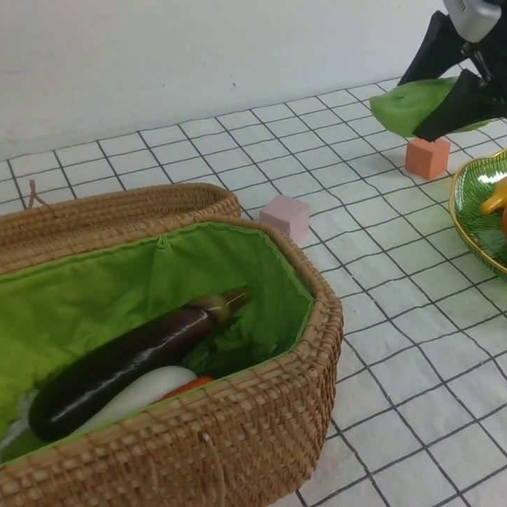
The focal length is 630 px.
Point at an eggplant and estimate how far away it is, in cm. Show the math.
Pixel: (154, 346)
Edges: (29, 426), (237, 288)
Apparent span = √((237 - 29)² + (426 - 288)²) = 250 px
Actual span ≈ 15.9 cm
Depth = focal length · actual span / apparent span = 630 · 15.9 / 250 = 40.1 cm
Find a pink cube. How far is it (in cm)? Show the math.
Pixel: (286, 212)
Edges: (268, 203), (308, 226)
Apparent span = √((308 - 268)² + (226 - 203)²) = 46 px
Actual span ≈ 4.3 cm
Depth = focal length · actual span / apparent span = 630 · 4.3 / 46 = 58.9 cm
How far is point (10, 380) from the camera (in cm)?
42.2
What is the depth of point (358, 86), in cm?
90.2
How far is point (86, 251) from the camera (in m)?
0.41
